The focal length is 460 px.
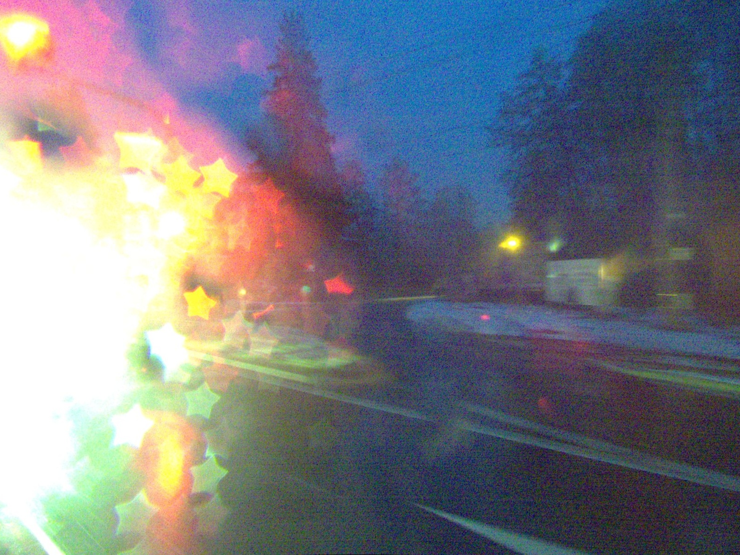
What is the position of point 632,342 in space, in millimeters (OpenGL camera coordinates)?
(6187, -1479, -11004)

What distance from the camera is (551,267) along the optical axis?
62.3 feet

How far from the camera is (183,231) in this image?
1500 inches

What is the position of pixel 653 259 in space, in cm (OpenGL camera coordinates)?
(1170, 72, -1929)

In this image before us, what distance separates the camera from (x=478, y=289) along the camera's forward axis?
25984 millimetres

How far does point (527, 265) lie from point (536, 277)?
2.62 ft

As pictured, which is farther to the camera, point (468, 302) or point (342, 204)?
point (342, 204)

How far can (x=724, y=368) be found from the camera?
8413mm

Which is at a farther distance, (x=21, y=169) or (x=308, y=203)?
(x=21, y=169)

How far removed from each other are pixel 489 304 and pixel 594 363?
602 inches

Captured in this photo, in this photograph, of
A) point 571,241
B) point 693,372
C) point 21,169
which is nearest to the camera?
point 693,372

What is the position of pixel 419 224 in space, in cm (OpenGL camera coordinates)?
(747, 781, -7007)

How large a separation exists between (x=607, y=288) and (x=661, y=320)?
5.50ft

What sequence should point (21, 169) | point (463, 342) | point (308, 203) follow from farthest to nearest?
point (21, 169) > point (308, 203) > point (463, 342)

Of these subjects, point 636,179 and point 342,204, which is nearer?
point 636,179

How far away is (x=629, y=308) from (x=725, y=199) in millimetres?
4689

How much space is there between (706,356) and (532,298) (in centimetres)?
1168

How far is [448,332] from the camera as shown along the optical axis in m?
13.6

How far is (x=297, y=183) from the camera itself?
1498 inches

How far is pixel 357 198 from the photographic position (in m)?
68.3

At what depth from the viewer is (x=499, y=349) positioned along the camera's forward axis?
10.5m

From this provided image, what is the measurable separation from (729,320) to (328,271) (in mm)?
29244

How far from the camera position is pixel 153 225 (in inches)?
1652
